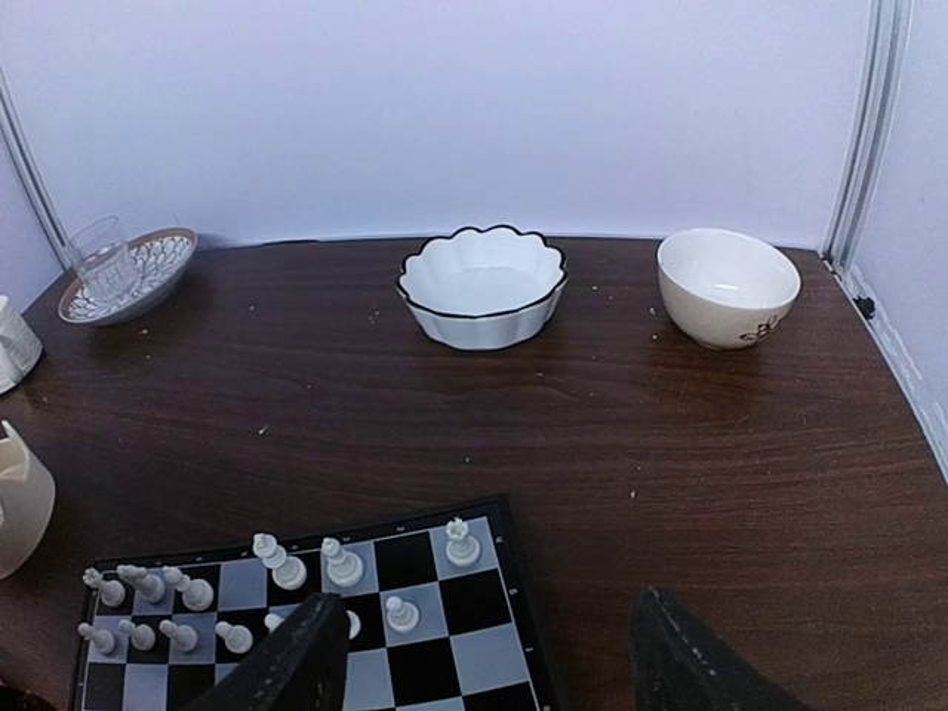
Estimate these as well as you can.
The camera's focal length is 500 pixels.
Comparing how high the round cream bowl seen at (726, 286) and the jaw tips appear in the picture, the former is higher.
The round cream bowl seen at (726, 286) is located 0.383m from the end effector's fingertips.
